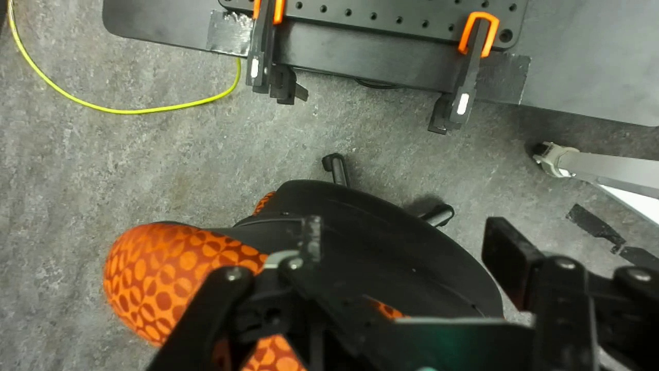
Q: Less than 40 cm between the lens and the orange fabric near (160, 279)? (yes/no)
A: Yes
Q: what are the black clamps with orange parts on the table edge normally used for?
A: Holding things firmly in place
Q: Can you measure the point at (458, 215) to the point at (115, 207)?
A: Approx. 112.6 cm
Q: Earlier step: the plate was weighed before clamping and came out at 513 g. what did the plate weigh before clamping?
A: It weighed 513 g.
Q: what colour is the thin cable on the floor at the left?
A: Bright yellow-green
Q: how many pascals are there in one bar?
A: One bar is 100,000 pascals.
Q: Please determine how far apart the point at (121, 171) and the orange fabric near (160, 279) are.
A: Approx. 118.8 cm
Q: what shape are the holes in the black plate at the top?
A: Small and round
